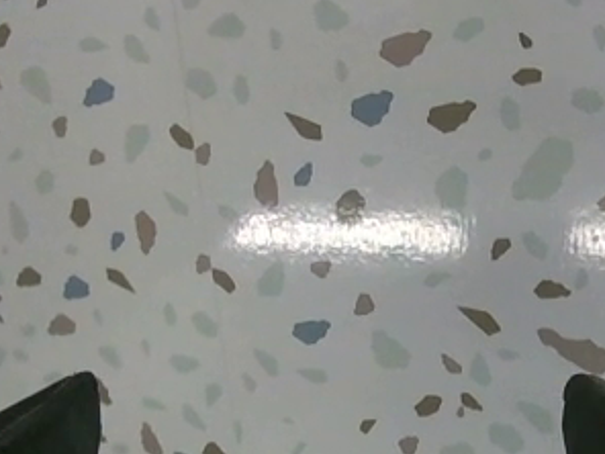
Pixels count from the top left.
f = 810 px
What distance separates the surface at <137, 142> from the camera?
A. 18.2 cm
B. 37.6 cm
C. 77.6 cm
B

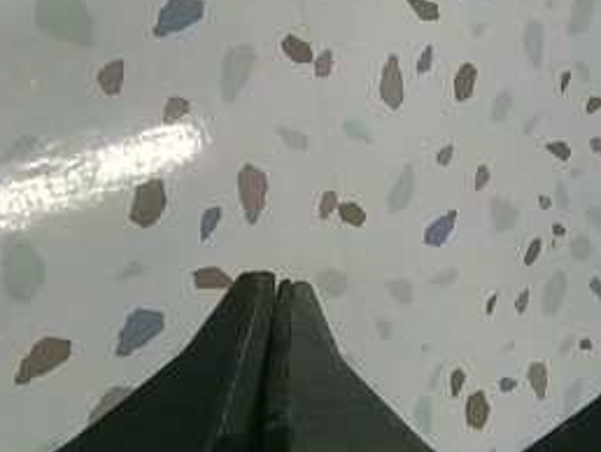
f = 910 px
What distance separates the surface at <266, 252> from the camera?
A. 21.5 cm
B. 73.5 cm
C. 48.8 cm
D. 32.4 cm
D

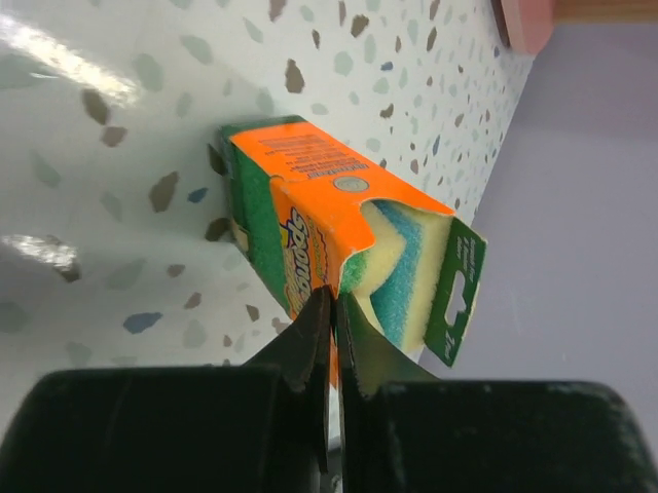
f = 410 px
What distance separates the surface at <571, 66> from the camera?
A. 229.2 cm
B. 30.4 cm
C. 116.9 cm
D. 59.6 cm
D

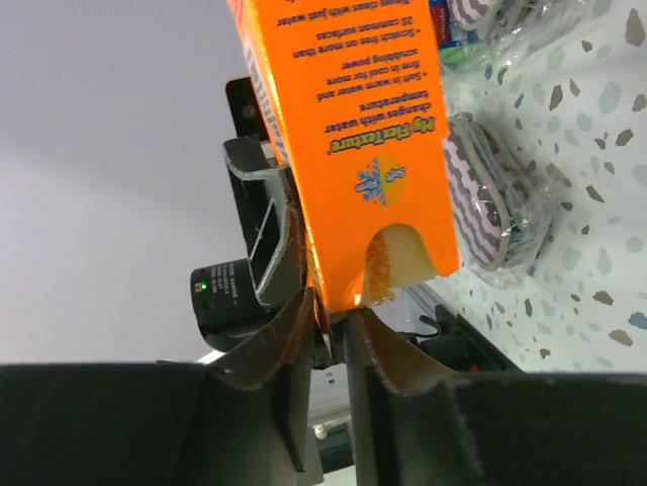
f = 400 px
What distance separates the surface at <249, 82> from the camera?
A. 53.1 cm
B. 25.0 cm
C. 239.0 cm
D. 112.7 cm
B

